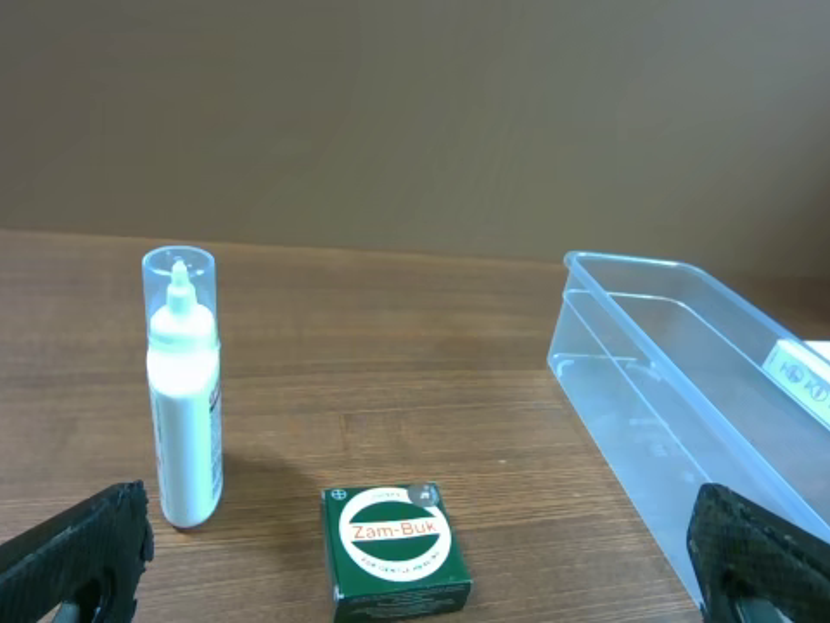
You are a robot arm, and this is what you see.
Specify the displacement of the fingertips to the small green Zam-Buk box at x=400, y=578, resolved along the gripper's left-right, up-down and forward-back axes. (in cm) left by 1.0; down by 15.0; forward by 10.6
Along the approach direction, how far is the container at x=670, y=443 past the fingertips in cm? 18.5
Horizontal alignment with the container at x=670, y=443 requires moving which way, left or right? right
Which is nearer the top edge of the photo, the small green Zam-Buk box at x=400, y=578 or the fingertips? the fingertips
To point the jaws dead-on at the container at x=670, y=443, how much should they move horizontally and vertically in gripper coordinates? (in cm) right by 14.1; down by 13.6
